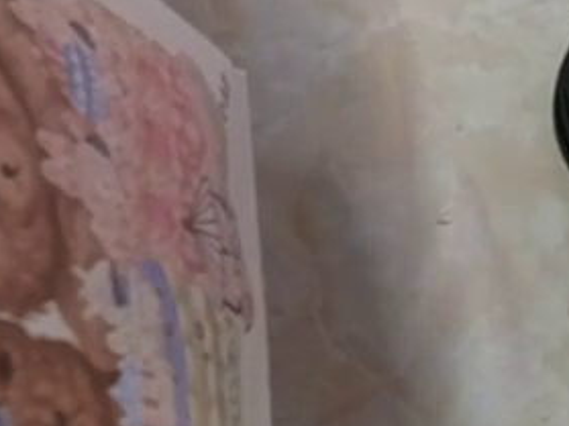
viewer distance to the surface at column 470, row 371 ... 337 millimetres
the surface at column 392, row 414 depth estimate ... 331 millimetres
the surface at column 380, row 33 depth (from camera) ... 384 millimetres
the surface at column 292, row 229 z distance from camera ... 353 millimetres
